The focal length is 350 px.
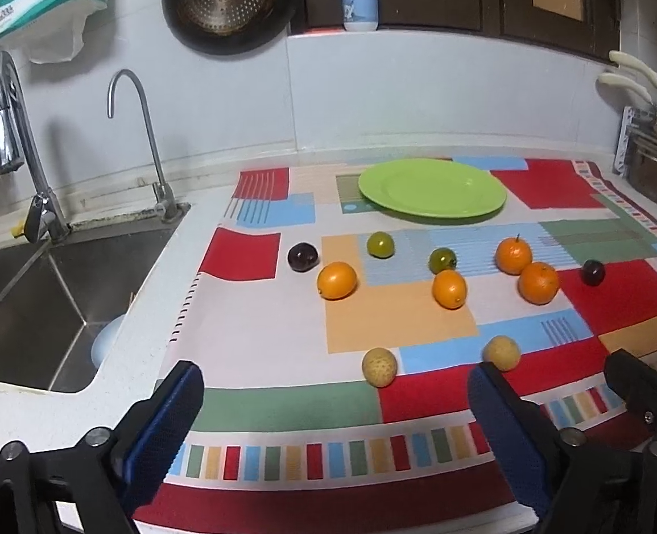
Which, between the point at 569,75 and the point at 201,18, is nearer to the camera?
the point at 201,18

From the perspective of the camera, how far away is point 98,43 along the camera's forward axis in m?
0.43

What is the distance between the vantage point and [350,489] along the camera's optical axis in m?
0.17

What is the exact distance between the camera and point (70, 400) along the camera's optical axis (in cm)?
22.6

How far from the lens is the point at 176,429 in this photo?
0.277 ft

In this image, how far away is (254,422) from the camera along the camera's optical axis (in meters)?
0.22

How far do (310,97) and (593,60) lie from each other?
65.9 centimetres

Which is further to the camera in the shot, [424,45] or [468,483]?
[424,45]

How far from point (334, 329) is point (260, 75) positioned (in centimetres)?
44.2

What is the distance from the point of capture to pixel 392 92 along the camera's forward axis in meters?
0.53

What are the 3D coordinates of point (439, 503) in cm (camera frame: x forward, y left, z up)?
(16.0, -6.4, -13.6)

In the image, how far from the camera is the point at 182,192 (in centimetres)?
59.6

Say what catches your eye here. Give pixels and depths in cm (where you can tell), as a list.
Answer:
- empty green plate (430, 189): 50.0 cm
- patchwork cloth (282, 405): 23.0 cm
- steel sink (15, 303)

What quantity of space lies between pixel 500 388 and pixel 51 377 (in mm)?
719

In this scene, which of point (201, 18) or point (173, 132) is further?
point (173, 132)

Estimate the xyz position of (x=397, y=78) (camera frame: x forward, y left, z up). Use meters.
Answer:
(0.517, -0.115, 0.316)

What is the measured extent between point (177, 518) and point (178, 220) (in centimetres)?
45.3

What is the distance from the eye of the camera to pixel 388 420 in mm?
213
